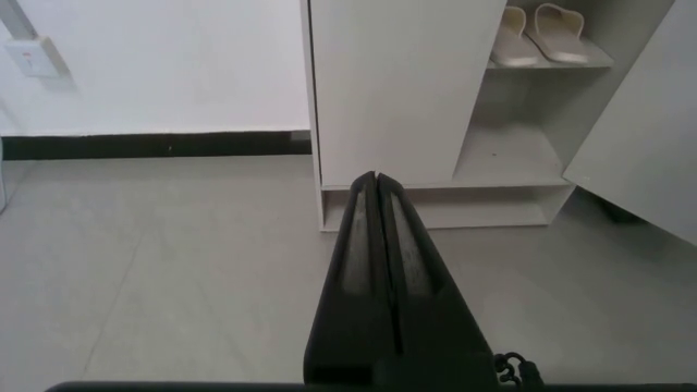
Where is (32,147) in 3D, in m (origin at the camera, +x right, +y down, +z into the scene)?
(-0.902, -0.151, 1.021)

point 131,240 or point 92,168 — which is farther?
point 92,168

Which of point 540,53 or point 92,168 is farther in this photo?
point 92,168

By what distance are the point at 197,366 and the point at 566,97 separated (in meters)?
0.977

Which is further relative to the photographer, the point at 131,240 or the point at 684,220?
the point at 131,240

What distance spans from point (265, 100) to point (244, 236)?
363 mm

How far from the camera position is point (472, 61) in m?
0.571

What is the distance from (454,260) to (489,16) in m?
0.530

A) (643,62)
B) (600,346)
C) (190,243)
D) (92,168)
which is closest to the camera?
(643,62)

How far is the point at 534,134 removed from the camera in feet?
2.969

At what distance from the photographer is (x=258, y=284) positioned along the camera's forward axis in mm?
801

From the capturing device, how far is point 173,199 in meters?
0.962

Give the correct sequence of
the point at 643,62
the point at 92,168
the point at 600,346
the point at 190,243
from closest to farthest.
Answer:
the point at 643,62 → the point at 600,346 → the point at 190,243 → the point at 92,168

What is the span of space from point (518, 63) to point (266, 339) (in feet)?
2.329

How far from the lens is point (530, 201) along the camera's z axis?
92.0 centimetres

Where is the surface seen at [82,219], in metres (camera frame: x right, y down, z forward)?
(-0.684, 0.050, 0.920)

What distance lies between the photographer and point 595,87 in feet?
2.345

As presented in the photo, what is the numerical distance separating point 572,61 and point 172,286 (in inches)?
36.52

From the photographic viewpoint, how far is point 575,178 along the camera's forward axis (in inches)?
30.50

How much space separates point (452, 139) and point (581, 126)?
0.311m

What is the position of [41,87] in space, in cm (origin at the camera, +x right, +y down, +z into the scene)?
(-76.6, -28.3, 89.6)

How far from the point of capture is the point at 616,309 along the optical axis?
0.774 m

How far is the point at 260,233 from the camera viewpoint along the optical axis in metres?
0.893
